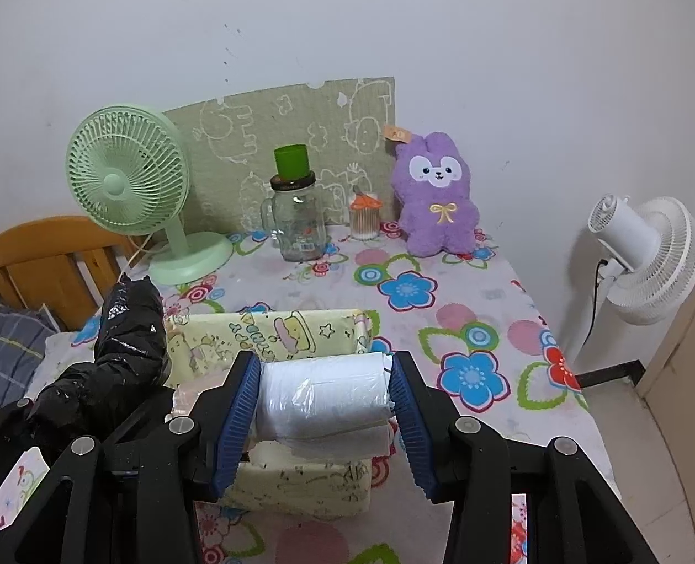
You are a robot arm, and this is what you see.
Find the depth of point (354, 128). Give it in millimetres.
Around 580 millimetres.
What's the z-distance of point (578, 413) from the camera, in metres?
Around 0.278 metres.
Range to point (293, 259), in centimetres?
Around 57.1 centimetres.
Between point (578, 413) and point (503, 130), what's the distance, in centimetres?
Around 52.3 centimetres.
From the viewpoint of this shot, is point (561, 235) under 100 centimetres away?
Yes.
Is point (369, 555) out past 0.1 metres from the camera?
Yes.
